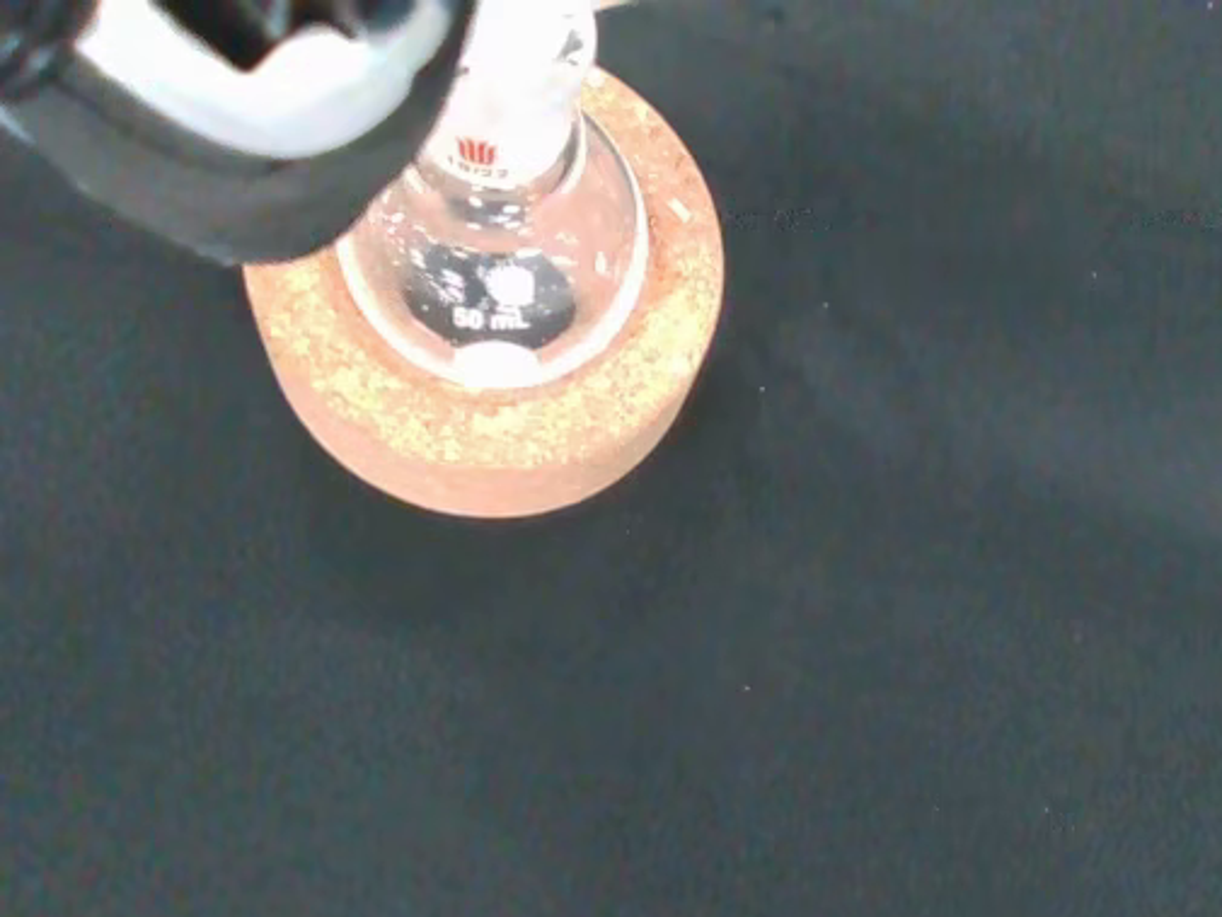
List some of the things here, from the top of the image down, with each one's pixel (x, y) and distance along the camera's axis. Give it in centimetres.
clear glass flask: [514, 250]; 23.4 cm
cork ring stand: [434, 443]; 24.1 cm

